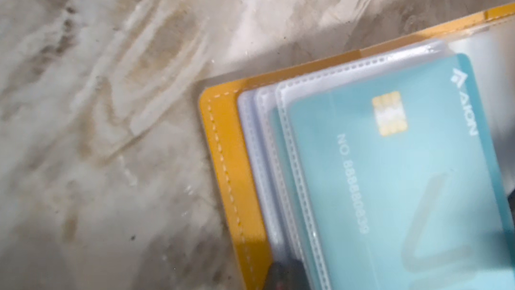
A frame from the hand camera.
the teal credit card @ x=404, y=195 forward separation from the gripper tips along the gripper's pointing direction:
0.8 cm
fingertip-to-teal credit card @ x=404, y=195 lateral offset:
right 3.4 cm
